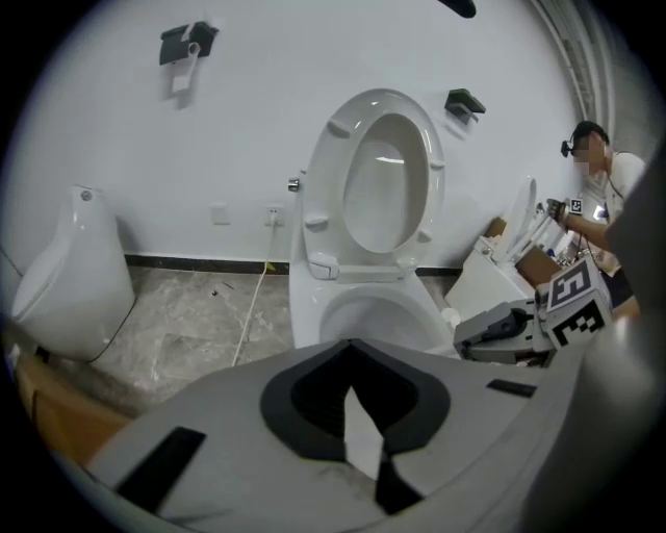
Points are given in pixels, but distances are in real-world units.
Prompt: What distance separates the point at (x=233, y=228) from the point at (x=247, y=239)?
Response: Approx. 3.3 in.

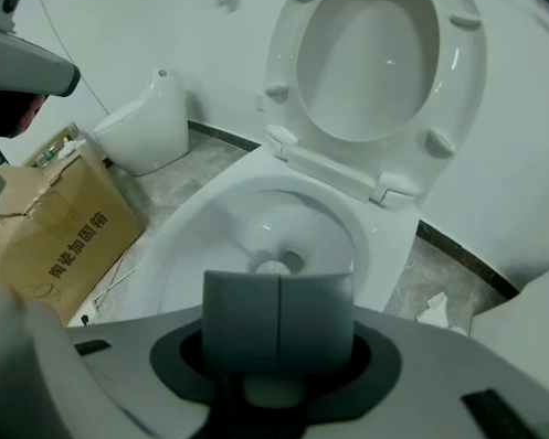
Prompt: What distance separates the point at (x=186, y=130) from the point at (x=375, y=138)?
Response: Approx. 46.8 in.

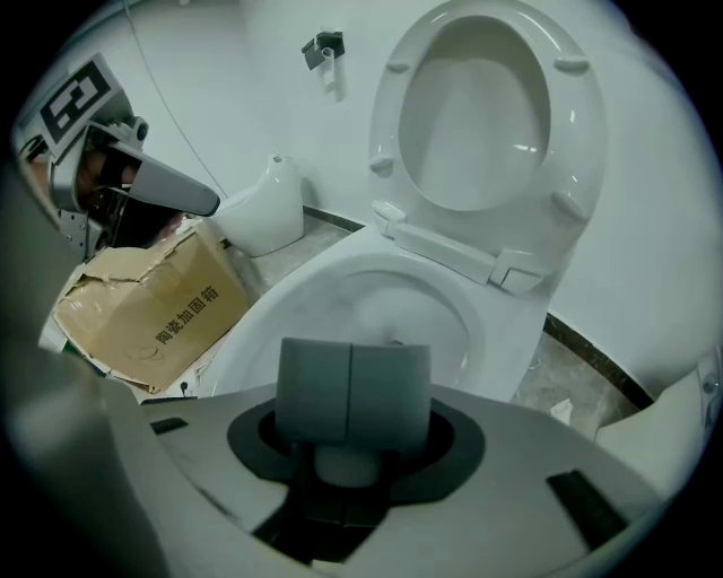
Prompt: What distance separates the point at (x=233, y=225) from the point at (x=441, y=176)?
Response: Approx. 45.8 in.

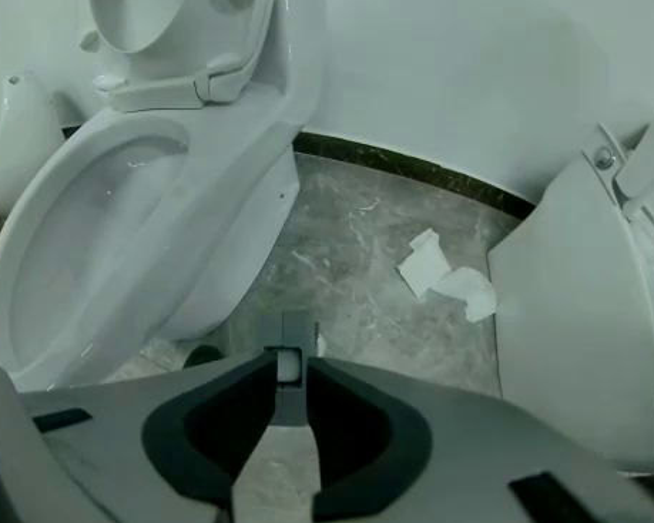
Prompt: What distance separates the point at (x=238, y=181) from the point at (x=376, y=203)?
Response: Approx. 21.4 in.

